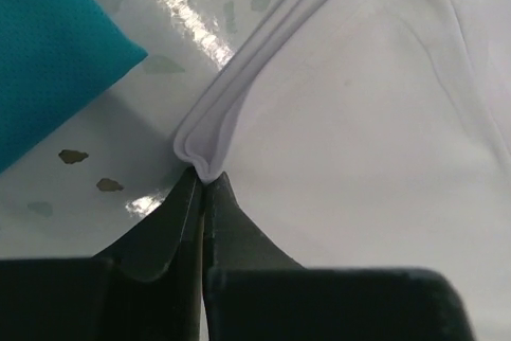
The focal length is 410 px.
Prompt: From the tips of the fingers, how far is it to the cloth seen at (0, 46)?
(A) 7.9 cm
(B) 2.6 cm
(C) 4.5 cm
(D) 1.5 cm
Response: (A)

